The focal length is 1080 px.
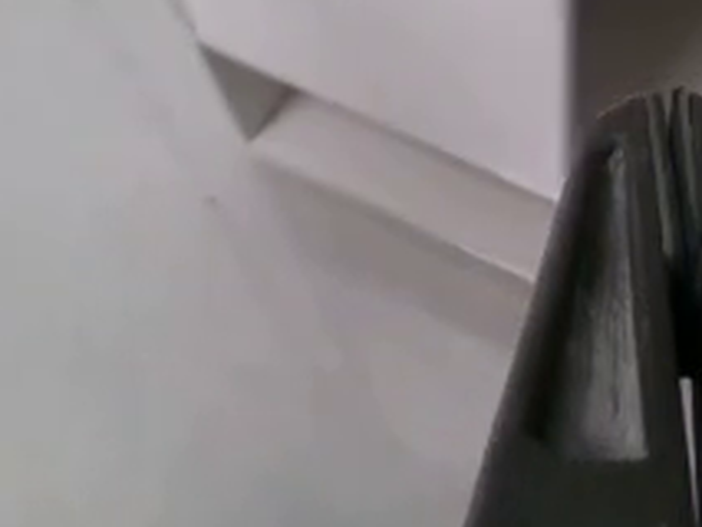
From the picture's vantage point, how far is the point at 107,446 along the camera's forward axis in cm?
84.6

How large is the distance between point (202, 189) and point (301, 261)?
0.10m

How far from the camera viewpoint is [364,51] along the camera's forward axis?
0.64 meters

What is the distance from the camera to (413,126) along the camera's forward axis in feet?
2.27

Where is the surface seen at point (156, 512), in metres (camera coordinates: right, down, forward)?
(-0.130, 0.173, 0.821)

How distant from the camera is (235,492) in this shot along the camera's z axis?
2.661ft

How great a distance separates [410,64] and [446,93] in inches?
1.06

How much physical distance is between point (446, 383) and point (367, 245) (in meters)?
0.13

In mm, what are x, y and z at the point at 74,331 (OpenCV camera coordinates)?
(-200, 48, 881)

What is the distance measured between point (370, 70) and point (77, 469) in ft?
1.25

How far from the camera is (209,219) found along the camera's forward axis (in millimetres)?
887

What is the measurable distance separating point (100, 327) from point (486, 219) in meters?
0.30

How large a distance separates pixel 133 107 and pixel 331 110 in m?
0.18

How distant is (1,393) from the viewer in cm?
87.8

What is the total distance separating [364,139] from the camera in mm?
843

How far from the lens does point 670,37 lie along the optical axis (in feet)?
2.25

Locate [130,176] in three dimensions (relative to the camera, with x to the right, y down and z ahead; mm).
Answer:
(-169, -72, 915)

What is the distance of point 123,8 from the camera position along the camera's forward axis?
3.199 ft
